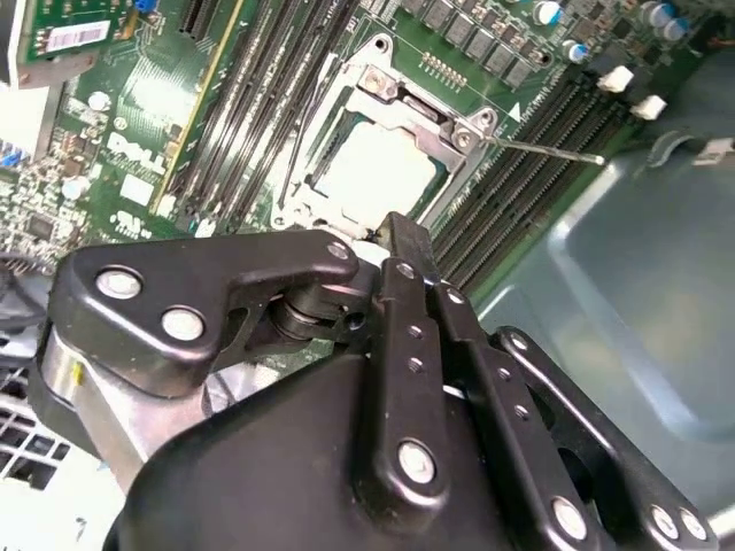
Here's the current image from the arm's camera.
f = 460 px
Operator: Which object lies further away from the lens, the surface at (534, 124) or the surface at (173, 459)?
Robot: surface at (534, 124)
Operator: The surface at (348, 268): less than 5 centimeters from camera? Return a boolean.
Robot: False
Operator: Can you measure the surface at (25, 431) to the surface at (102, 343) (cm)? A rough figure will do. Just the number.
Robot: 24
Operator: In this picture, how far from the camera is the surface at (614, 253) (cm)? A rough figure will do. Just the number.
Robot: 19
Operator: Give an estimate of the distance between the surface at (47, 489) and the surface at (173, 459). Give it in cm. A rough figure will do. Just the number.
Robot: 24
